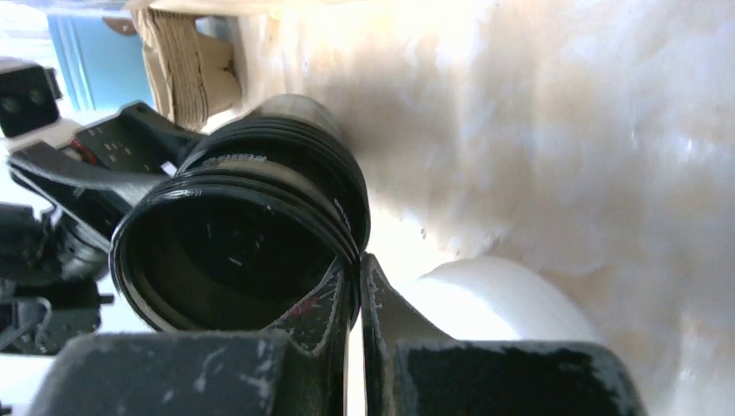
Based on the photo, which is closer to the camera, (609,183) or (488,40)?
(609,183)

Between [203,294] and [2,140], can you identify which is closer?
[203,294]

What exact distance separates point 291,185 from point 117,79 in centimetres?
42.8

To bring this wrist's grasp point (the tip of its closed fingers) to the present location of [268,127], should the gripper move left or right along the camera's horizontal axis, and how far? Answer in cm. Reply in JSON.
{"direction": "left", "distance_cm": 4.0}

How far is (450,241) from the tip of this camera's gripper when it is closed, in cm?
6.4

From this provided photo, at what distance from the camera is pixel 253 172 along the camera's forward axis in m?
0.128

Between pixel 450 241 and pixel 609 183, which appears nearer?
pixel 609 183

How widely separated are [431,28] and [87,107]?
442mm

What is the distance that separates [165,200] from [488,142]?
5.02 inches

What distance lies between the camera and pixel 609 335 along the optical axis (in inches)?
5.33

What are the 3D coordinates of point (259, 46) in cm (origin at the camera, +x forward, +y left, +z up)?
(34.0, 9.9, 15.0)

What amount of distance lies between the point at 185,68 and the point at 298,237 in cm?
26.3

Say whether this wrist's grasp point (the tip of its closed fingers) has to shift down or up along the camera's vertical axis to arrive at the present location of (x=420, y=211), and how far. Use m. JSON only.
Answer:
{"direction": "up", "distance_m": 0.020}

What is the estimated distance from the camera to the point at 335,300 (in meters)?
0.095

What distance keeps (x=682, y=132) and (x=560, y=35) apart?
1.95 inches

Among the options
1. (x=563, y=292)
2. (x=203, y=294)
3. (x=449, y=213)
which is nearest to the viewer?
(x=563, y=292)

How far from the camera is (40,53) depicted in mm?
397

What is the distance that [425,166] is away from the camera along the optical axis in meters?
0.197

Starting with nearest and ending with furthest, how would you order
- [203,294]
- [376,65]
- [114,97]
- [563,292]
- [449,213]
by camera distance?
[563,292]
[203,294]
[449,213]
[376,65]
[114,97]

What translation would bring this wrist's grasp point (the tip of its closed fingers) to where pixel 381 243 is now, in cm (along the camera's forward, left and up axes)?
(9.7, -1.3, -0.1)

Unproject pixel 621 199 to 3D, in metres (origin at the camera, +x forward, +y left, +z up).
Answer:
(0.123, -0.084, 0.004)

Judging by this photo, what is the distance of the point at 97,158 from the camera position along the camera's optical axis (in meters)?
0.254

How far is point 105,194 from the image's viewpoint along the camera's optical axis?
232 mm

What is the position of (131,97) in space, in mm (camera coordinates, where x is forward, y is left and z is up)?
(448, 286, 137)

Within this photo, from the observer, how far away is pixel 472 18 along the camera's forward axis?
0.155m

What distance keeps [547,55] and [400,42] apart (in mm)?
82

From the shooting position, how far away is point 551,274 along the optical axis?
5.89 inches
